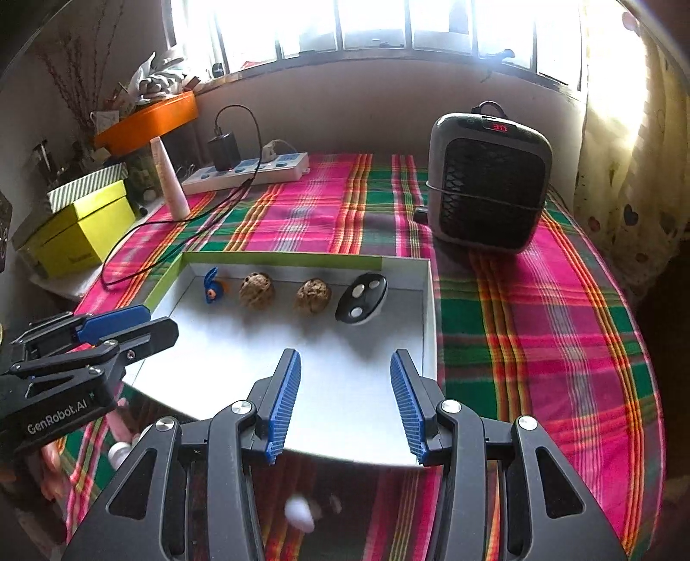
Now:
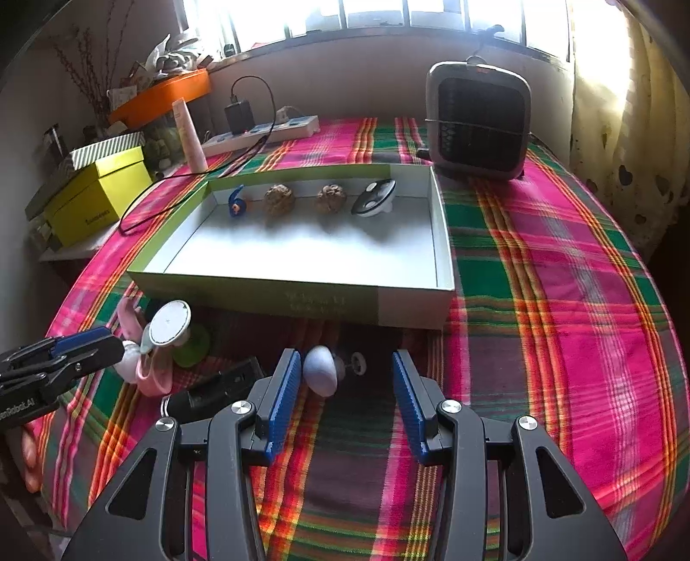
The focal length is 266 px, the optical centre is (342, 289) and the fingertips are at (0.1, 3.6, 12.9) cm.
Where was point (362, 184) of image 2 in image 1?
[349, 275]
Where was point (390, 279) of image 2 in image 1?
[372, 416]
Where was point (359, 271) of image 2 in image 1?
[340, 399]
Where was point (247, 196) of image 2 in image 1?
[225, 273]
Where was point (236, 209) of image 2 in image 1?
[212, 295]
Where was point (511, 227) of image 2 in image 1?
[511, 328]
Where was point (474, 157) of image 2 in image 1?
[478, 233]
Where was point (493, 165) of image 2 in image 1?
[499, 242]
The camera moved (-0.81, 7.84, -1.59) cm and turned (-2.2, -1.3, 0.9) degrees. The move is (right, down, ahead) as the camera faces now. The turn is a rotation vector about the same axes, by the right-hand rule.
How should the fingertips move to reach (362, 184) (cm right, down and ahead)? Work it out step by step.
Match in image 1: (349, 275)
Lens distortion: too large to triangulate
Depth ≈ 23.4 cm
Right of the camera ≈ 1.8 cm
Down from the camera ≈ -9.9 cm
Offset = (right, down, depth) - fingertips = (1.8, -9.9, 23.4) - (0.1, 3.6, 12.9) = (1.7, -13.5, 10.5) cm
If I closed now, would that point be between the fingertips? no
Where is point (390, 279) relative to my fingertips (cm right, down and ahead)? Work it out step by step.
Match in image 1: (372, 416)
Lens distortion: too large to triangulate
Depth ≈ 17.4 cm
Right of the camera = (x - centre x) × depth / focal length = (390 - 342) × 17.4 / 266 = 3.1 cm
Down from the camera = (y - centre y) × depth / focal length = (279 - 289) × 17.4 / 266 = -0.7 cm
Offset = (right, down, depth) - fingertips = (3.1, -0.7, 17.4) - (0.1, 3.6, 12.9) = (3.0, -4.3, 4.5) cm
If I closed now, would that point be between the fingertips? no
